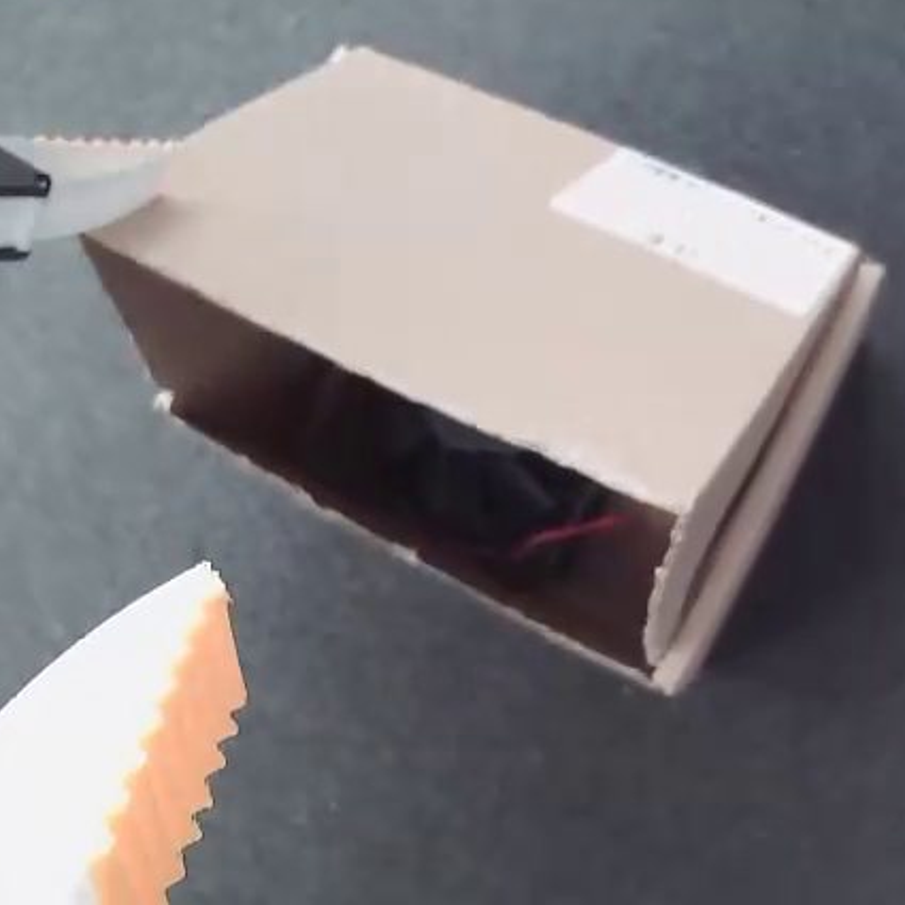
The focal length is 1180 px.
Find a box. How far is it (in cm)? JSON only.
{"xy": [533, 352], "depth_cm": 25.7}
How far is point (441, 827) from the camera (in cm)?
38.8
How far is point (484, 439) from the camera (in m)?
0.387
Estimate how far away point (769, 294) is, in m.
0.281
